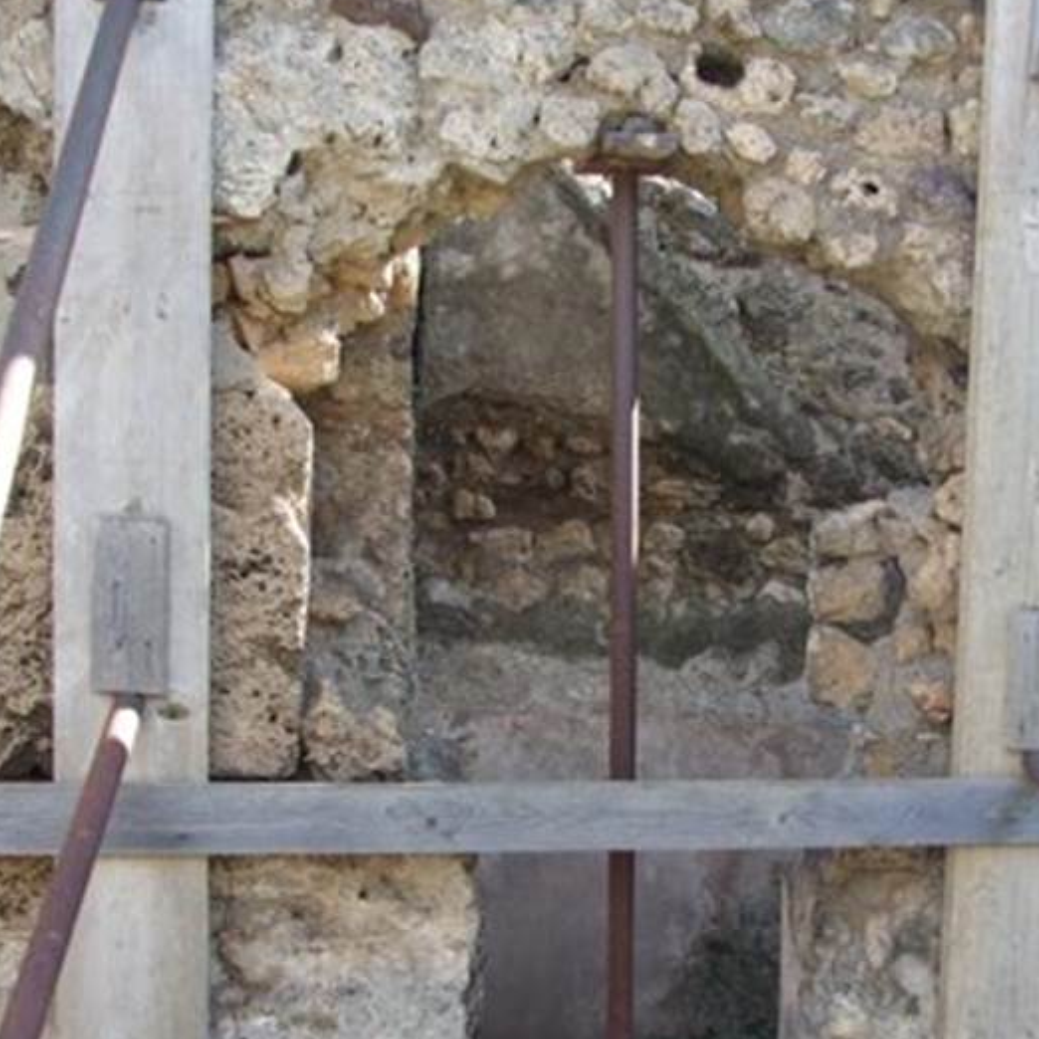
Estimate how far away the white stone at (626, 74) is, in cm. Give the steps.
Endpoints: (588, 79), (674, 80)
Real size ≈ 15.8 cm
Size in pixels = √((674 - 588)² + (80 - 79)²) = 86 px
Focal length ≈ 1650 px
Distance = focal length × real size / size in pixels = 1650 × 15.8 / 86 = 303.1 cm
